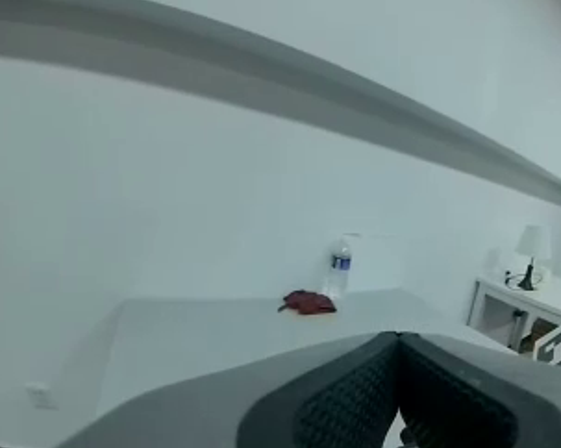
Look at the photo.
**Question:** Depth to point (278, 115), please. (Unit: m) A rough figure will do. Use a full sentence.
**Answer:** Along the camera's viewing axis, point (278, 115) is 0.77 m out.

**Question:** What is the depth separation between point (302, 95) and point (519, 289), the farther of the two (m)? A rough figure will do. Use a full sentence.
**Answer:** Point (519, 289) is more remote from the camera than point (302, 95) by 0.21 m.

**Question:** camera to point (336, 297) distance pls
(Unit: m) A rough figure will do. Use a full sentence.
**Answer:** The range from the camera to point (336, 297) is 0.93 m.

